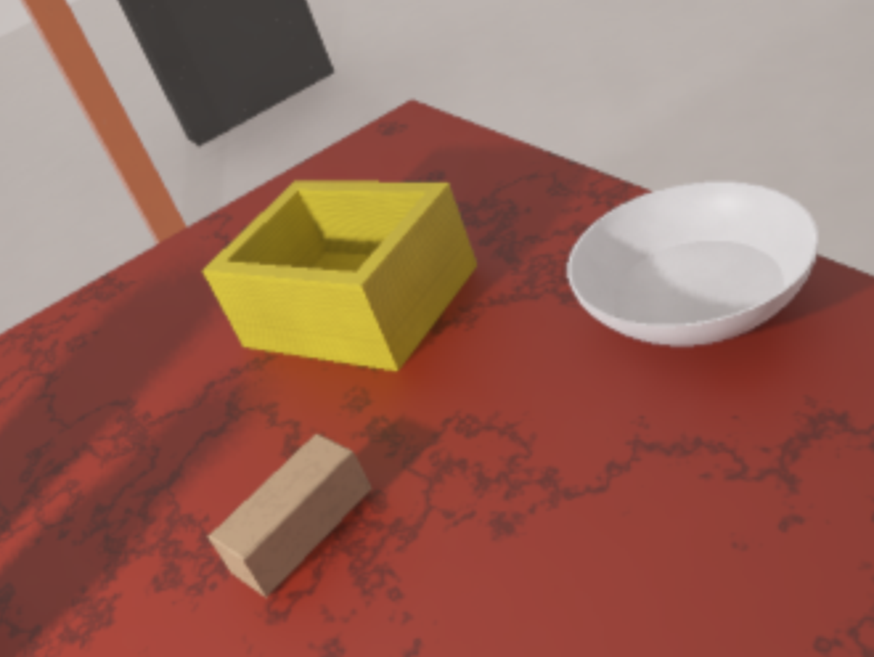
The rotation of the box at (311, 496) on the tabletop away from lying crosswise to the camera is 48 degrees.
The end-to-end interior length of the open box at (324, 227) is 8 centimeters.
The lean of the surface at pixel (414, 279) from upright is 0 degrees.
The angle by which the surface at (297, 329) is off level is 90 degrees.
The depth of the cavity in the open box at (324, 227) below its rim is 4 centimeters.
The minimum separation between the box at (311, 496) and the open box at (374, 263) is 6 centimeters.
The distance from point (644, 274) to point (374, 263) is 12 centimeters.
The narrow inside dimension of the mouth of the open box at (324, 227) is 6 centimeters.
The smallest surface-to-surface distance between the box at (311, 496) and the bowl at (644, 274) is 11 centimeters.
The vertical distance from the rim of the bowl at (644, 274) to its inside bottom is 2 centimeters.
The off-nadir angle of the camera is 55 degrees.
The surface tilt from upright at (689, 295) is 90 degrees.
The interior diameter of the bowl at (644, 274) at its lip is 10 centimeters.
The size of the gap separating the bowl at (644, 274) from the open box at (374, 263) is 7 centimeters.
